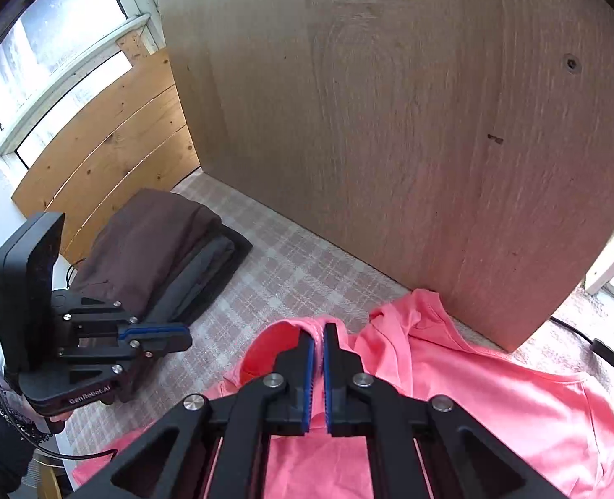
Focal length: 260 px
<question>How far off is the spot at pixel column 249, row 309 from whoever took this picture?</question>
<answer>26.1 cm</answer>
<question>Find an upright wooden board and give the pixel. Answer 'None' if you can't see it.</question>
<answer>column 402, row 150</answer>
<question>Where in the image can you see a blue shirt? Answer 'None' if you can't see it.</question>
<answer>None</answer>
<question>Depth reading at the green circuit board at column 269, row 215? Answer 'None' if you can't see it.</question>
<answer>None</answer>
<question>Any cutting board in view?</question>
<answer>no</answer>
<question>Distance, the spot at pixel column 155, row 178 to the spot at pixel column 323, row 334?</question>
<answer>50.1 cm</answer>
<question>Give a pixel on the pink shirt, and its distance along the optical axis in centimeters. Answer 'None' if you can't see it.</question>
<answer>column 507, row 410, 12.5 cm</answer>
